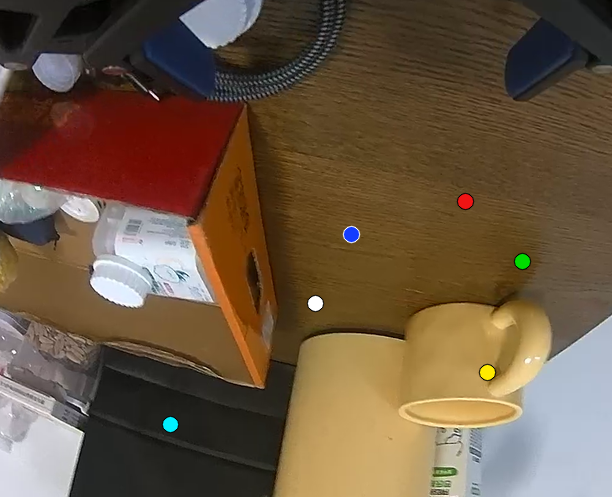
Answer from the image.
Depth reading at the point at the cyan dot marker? Roughly 46.7 centimetres
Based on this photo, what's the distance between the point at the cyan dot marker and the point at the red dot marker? Roughly 40.2 centimetres
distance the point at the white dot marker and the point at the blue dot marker Roughly 10.3 centimetres
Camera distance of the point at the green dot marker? Roughly 26.3 centimetres
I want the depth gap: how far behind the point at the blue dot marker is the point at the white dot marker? Roughly 8.6 centimetres
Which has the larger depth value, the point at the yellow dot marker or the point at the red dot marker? The point at the yellow dot marker
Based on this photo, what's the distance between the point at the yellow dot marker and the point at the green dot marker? Roughly 7.9 centimetres
